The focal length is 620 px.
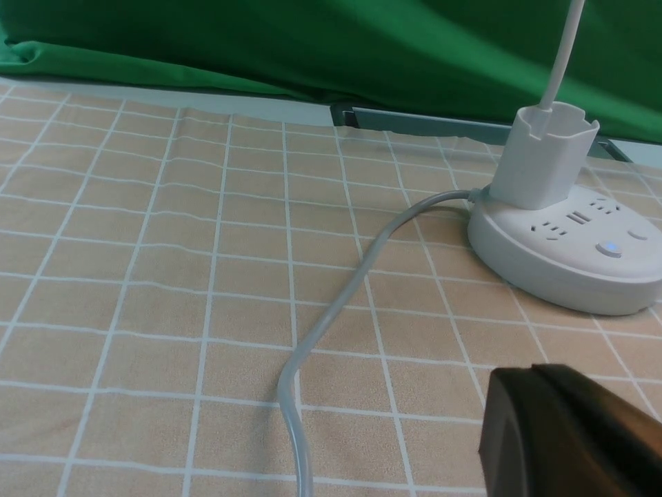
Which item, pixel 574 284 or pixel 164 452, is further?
pixel 574 284

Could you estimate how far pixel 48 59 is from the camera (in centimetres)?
50.4

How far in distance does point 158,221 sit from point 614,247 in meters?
0.274

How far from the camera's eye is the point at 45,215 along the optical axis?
1.196 feet

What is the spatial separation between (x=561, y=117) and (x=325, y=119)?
8.02 inches

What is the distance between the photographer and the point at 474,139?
0.551m

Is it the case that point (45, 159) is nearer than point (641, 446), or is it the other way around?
point (641, 446)

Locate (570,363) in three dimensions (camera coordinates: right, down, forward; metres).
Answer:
(0.130, 0.062, 0.347)

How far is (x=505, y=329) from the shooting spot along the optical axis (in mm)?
359

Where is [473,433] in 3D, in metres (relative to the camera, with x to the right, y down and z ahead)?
(0.066, 0.086, 0.293)

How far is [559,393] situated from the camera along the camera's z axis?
0.342ft

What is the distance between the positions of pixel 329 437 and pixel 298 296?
94 mm

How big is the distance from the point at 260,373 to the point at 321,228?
134 mm

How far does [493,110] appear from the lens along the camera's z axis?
584 mm

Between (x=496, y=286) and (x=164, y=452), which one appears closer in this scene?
(x=164, y=452)

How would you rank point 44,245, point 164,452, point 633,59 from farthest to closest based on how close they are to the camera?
1. point 633,59
2. point 44,245
3. point 164,452

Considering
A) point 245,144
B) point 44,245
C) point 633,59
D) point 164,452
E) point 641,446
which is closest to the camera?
point 641,446

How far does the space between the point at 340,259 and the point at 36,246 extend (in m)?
0.176

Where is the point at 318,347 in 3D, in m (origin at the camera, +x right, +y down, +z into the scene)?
(-0.007, 0.051, 0.318)

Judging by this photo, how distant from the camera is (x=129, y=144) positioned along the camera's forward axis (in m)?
0.449

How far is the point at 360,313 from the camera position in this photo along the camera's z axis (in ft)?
1.139

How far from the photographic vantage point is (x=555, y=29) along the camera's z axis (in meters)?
0.563
